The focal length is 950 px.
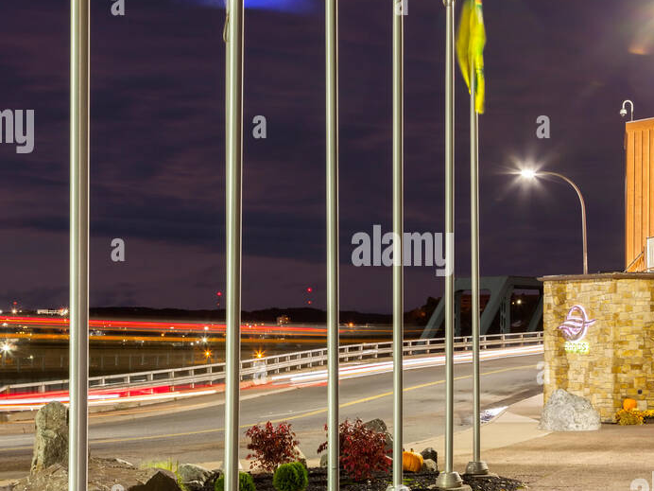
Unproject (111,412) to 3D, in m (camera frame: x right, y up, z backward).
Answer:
(-7.81, -6.12, -35.12)

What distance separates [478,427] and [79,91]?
36.3 ft

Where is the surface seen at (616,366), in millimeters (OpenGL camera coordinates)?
(9413, -3924, -30119)

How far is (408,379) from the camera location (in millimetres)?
44191

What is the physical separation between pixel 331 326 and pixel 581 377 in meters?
21.3

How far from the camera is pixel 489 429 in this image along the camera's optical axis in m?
28.9

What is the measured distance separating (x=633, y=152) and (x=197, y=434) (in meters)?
21.1

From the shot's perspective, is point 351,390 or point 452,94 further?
point 351,390

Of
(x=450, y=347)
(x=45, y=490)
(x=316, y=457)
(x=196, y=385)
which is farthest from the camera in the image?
(x=196, y=385)

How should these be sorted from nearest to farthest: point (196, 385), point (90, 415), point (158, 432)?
1. point (158, 432)
2. point (90, 415)
3. point (196, 385)

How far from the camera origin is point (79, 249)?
8.22 meters

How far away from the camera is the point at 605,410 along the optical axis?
98.5ft

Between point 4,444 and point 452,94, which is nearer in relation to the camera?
point 452,94

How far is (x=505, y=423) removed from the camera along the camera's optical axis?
30695 millimetres

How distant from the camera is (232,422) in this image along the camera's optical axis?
1003cm

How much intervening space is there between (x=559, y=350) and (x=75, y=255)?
1016 inches

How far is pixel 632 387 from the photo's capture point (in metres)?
30.1

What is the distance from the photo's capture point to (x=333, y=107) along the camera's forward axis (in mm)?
12376

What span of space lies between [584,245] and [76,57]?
3008 cm

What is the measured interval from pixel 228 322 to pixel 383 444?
26.7 ft

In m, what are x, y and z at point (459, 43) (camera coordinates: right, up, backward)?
(2.50, 3.77, -17.91)

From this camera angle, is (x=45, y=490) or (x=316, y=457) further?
(x=316, y=457)

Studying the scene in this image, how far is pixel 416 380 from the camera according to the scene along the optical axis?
44253 mm
